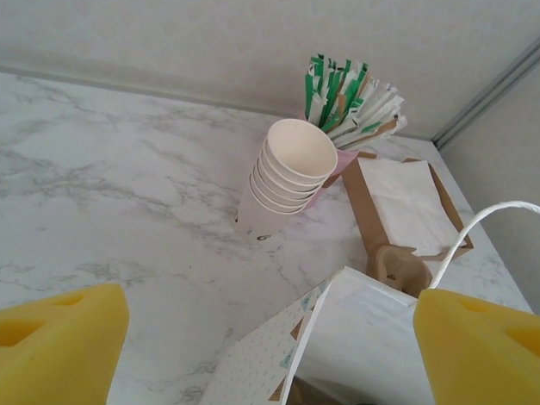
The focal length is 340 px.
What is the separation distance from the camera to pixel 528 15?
66.0 cm

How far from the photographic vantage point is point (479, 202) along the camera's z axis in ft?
2.791

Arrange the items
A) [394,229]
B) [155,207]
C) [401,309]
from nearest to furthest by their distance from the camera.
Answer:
1. [401,309]
2. [155,207]
3. [394,229]

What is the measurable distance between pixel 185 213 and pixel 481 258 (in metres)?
0.621

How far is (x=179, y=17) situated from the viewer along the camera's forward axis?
52.9cm

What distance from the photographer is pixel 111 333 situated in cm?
8.7

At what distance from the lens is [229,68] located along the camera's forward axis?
628 millimetres

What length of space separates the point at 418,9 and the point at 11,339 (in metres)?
0.722

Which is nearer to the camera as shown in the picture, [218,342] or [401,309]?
[401,309]

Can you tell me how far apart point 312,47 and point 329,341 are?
527mm

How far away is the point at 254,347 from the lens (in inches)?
11.53

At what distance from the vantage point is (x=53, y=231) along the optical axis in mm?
416

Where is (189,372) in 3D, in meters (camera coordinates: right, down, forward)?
(-0.093, 0.197, 0.387)

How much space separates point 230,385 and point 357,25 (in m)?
0.602

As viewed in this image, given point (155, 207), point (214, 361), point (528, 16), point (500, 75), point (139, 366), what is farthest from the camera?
point (500, 75)

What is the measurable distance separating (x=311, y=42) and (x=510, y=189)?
22.86 inches

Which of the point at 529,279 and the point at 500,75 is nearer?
the point at 529,279

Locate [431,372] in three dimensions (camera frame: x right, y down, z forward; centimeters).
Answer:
(4.2, 4.4, 8.7)

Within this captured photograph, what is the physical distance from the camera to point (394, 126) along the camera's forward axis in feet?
1.420

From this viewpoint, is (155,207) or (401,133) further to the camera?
(401,133)

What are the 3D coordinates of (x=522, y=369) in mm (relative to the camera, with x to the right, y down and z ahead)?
(43, 28, 57)

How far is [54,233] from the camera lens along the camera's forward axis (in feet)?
1.359

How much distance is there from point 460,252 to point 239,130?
0.481m
